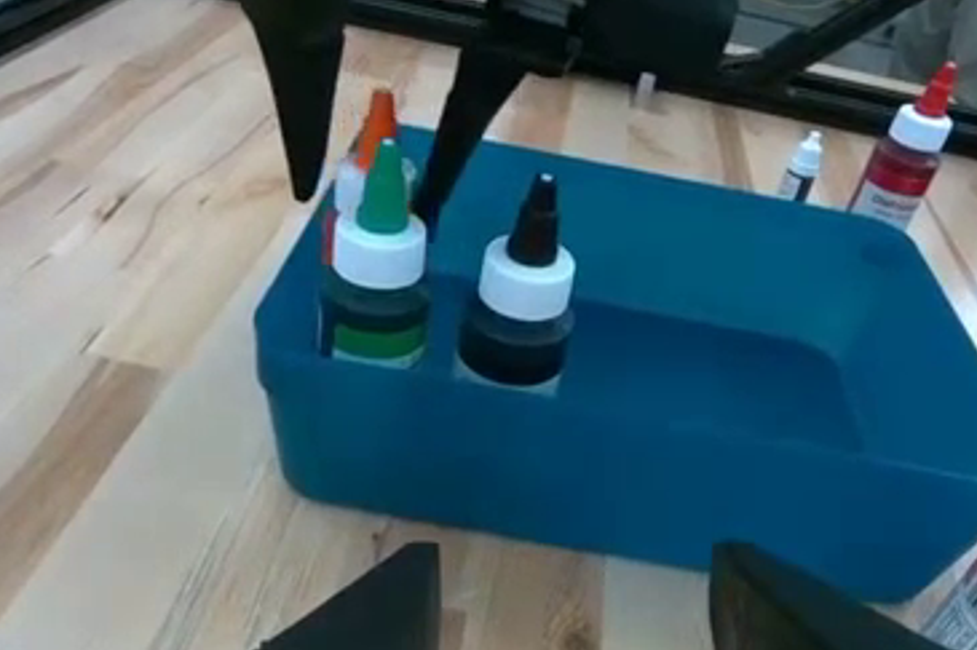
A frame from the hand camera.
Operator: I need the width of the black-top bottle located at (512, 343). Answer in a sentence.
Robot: The real width of the black-top bottle located at (512, 343) is roughly 2.7 centimeters.
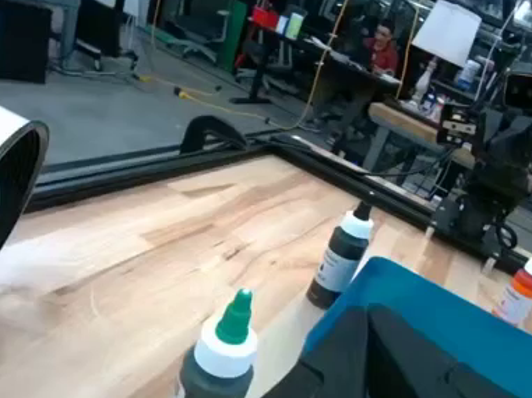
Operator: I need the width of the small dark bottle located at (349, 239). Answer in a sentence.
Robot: The real width of the small dark bottle located at (349, 239) is roughly 3.1 centimeters.
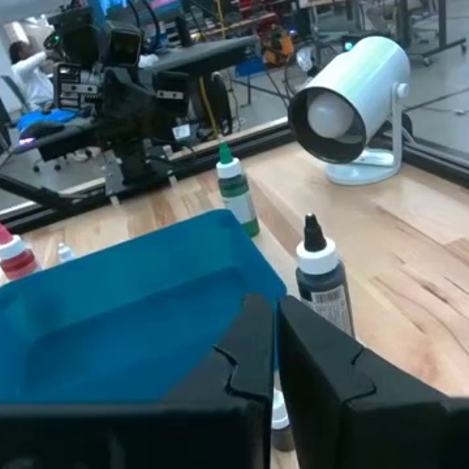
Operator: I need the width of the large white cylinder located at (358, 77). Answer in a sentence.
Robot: The real width of the large white cylinder located at (358, 77) is roughly 9.7 centimeters.
